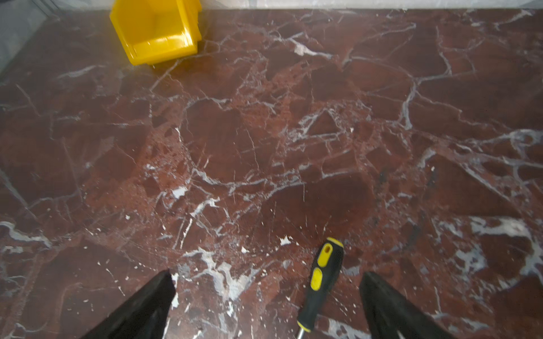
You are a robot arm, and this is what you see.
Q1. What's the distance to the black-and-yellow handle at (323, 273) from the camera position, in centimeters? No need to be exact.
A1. Depth: 19 centimeters.

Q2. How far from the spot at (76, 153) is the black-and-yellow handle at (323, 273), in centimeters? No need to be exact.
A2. About 41 centimeters.

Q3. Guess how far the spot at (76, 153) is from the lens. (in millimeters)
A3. It's about 318 millimeters away.

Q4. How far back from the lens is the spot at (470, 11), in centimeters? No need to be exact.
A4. Somewhere near 30 centimeters.

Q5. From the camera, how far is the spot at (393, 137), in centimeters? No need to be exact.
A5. Roughly 25 centimeters from the viewpoint.

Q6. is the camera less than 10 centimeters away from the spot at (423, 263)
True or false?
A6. false

